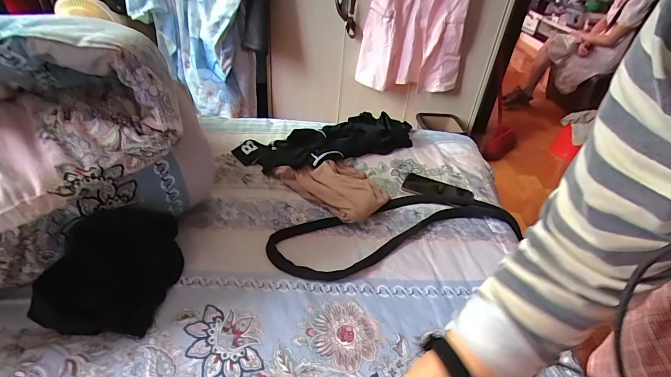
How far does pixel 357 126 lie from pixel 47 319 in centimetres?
76.8

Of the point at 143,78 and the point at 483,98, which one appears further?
the point at 483,98

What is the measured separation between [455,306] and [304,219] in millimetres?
338

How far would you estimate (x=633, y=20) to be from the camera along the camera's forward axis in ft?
6.216

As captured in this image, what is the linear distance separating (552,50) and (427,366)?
7.965 feet

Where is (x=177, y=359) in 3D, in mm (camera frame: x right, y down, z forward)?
(-223, 242, 503)

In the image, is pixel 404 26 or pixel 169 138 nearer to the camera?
pixel 169 138

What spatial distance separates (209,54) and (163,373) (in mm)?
1465

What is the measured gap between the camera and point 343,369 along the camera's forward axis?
0.521 metres

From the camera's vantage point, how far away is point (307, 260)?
25.82 inches

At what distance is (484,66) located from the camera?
1680mm

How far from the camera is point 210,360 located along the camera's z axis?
1.655 ft

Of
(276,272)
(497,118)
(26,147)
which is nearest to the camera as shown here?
(26,147)

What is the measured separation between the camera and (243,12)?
1.517 meters

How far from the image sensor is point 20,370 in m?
0.474

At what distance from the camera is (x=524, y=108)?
2332 millimetres

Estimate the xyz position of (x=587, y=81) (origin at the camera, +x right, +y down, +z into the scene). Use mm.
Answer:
(1521, -645, 2149)

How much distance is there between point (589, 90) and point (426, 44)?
4.126 feet

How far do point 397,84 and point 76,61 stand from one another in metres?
1.436

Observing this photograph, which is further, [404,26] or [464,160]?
[404,26]

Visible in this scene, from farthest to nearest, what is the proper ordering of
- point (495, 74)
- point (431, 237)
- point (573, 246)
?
point (495, 74) > point (431, 237) > point (573, 246)

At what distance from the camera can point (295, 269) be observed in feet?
2.083

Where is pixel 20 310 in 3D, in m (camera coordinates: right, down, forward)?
(-0.482, 0.186, 0.544)
